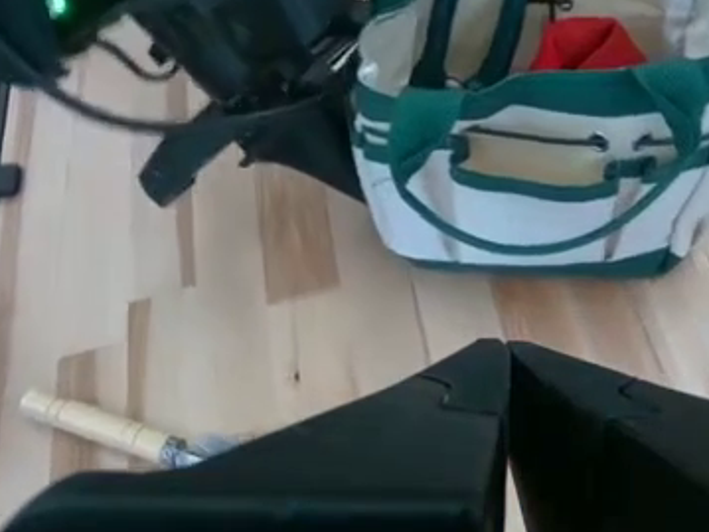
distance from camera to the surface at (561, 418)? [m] The surface at (561, 418) appears at a camera distance of 0.068 metres.
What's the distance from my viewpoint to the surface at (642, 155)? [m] Along the camera's viewing axis, the surface at (642, 155) is 0.254 metres out.
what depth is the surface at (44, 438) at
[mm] The distance between the lens and the surface at (44, 438) is 395 millimetres.
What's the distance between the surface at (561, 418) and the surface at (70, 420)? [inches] The distance separating the surface at (561, 418) and the surface at (70, 420) is roughly 14.4 inches.
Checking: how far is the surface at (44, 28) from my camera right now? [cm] From where the picture was taken, the surface at (44, 28) is about 29.3 centimetres away.
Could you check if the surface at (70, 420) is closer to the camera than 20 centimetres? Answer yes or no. No
